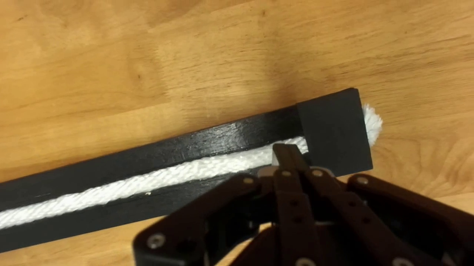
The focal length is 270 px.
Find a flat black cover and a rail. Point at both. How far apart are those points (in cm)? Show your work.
Flat black cover: pixel (335, 133), depth ≈ 22.5 cm
Rail: pixel (222, 136), depth ≈ 23.5 cm
Difference in the image plane ≈ 9.4 cm
Depth difference = 23.5 - 22.5 = 1.0 cm
Total distance = √(difference in the image plane² + depth difference²) = √(9.4² + 1.0²) = 9.5 cm
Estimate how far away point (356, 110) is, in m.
0.221
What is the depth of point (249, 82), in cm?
27.8
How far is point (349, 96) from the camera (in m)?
0.219
